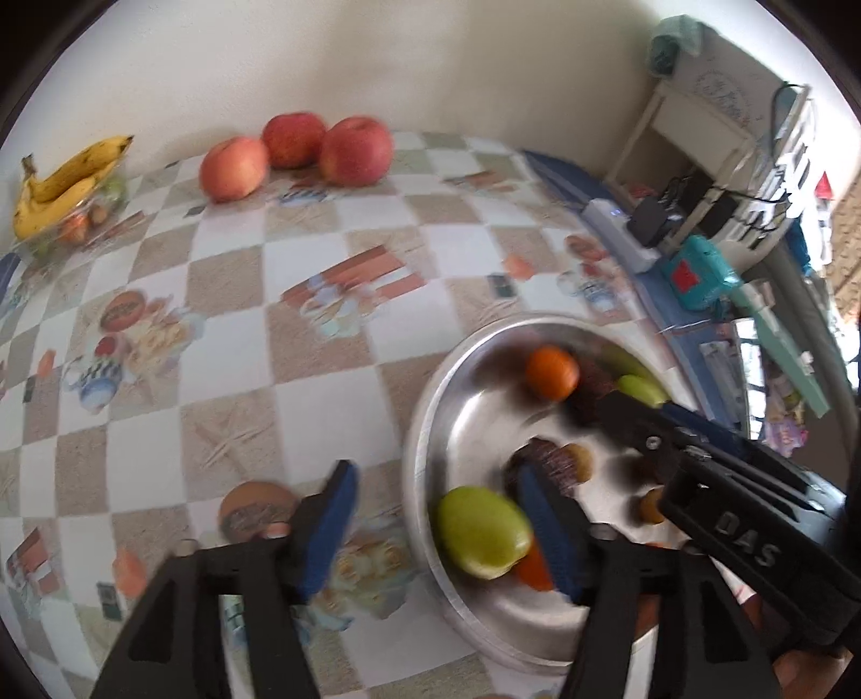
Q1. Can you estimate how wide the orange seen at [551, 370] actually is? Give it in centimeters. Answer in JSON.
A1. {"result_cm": 3.7}

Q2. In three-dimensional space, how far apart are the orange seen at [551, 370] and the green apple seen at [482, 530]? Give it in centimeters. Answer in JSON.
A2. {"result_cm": 11.4}

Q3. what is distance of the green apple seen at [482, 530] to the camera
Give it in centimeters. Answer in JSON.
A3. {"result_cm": 13.9}

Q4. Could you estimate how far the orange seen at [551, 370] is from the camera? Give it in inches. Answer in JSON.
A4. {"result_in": 8.1}

